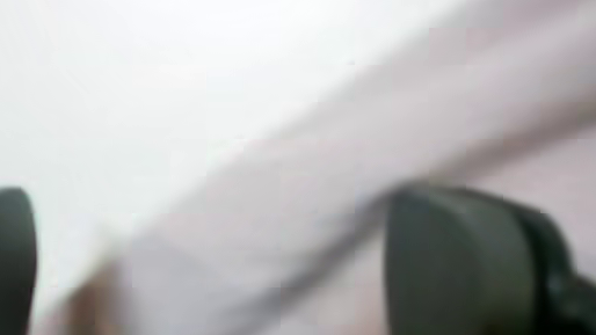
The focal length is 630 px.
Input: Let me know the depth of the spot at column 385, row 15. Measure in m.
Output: 0.146 m
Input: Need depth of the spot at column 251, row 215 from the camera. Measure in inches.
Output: 6.1 in
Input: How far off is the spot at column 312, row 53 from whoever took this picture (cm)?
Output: 14.9 cm
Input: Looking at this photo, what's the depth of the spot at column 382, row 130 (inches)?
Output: 5.9 in
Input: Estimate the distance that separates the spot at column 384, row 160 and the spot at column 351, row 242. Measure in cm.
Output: 2.2 cm
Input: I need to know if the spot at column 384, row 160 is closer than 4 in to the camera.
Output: no
